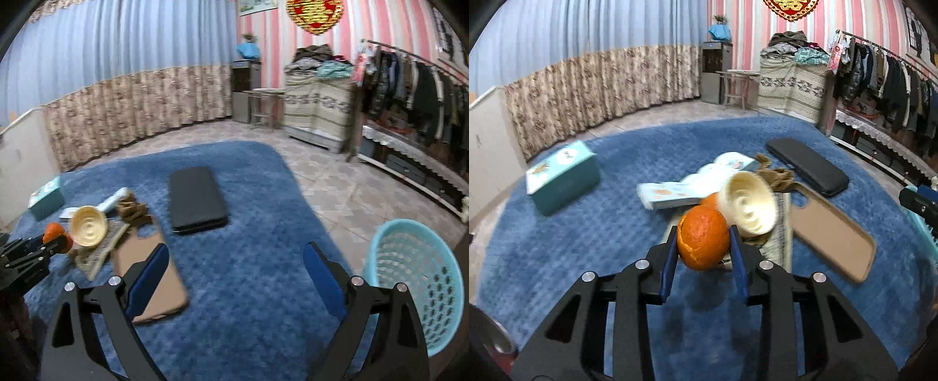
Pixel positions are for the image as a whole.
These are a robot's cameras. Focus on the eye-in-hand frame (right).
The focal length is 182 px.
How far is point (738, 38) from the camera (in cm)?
201.3
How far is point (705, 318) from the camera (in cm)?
10.7
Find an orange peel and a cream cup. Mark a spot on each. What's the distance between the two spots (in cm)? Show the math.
Orange peel: pixel (702, 238), depth ≈ 9.6 cm
Cream cup: pixel (749, 204), depth ≈ 16.0 cm
Gap across the image ≈ 4.3 cm
Depth gap = 16.0 - 9.6 = 6.4 cm
Straight-line distance = sqrt(gap across the image^2 + depth gap^2) = sqrt(4.3^2 + 6.4^2) = 7.7 cm
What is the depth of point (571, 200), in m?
0.199
